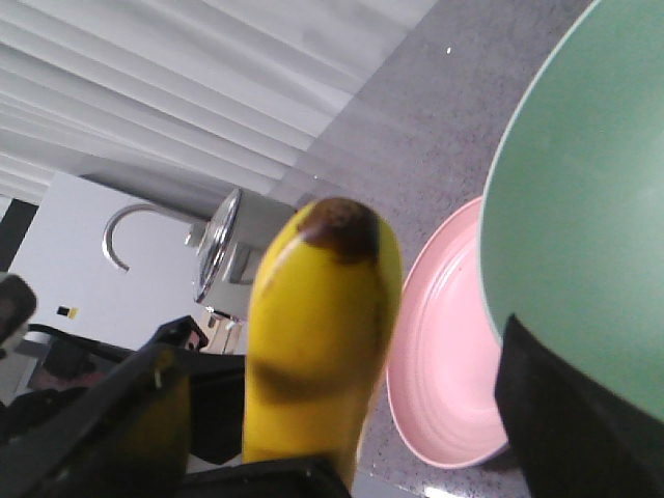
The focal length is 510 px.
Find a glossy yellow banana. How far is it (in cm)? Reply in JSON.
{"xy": [326, 295], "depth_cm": 10.2}
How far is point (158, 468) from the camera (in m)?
0.100
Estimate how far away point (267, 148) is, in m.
1.290
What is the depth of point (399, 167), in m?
0.645
